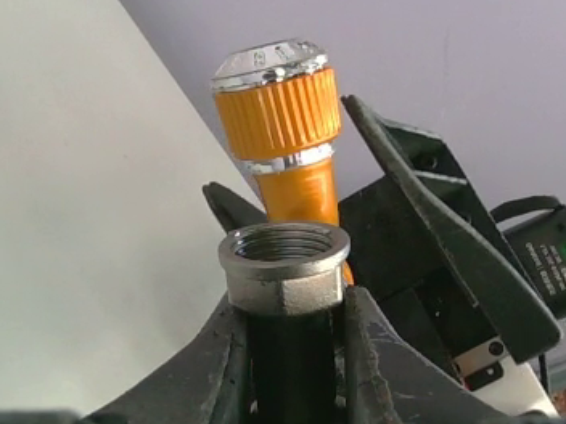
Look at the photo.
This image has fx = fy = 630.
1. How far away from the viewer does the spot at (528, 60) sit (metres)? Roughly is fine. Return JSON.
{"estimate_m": 0.70}
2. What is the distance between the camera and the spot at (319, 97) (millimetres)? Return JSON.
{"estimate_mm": 192}
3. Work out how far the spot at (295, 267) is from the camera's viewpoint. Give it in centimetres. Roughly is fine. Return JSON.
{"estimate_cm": 12}
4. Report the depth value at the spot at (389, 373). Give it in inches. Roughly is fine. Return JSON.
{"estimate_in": 4}
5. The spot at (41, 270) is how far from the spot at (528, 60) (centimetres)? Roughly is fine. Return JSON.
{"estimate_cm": 56}
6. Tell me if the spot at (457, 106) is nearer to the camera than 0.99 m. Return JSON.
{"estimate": true}
